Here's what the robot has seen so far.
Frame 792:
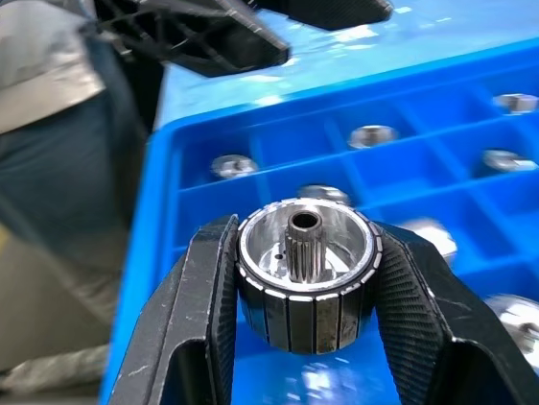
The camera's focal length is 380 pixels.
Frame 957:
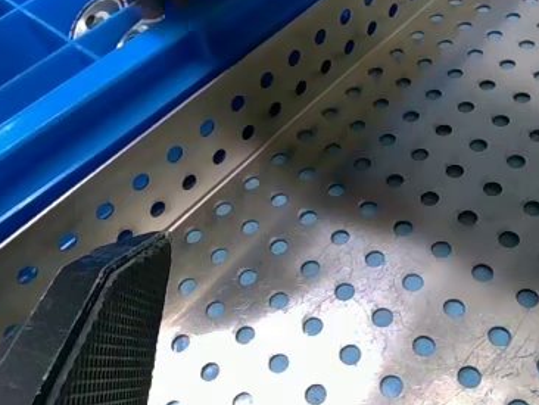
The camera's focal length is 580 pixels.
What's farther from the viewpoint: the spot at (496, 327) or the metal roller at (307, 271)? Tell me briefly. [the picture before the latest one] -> The metal roller at (307, 271), I'd say.
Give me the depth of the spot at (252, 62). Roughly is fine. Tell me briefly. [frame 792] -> Maybe 4 inches.
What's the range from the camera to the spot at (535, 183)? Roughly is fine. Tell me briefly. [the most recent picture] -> Looks like 7 inches.
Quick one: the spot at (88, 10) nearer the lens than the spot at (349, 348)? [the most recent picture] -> no
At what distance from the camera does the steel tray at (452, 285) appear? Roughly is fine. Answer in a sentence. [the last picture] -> It's 7 inches away.
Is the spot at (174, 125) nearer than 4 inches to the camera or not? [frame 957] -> no
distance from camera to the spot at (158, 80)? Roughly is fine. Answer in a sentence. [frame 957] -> I'd estimate 7 inches.
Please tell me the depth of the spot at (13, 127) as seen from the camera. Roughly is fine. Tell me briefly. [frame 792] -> Somewhere near 19 inches.
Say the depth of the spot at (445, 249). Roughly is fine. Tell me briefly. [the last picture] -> Looks like 7 inches.
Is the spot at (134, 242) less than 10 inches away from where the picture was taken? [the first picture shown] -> yes
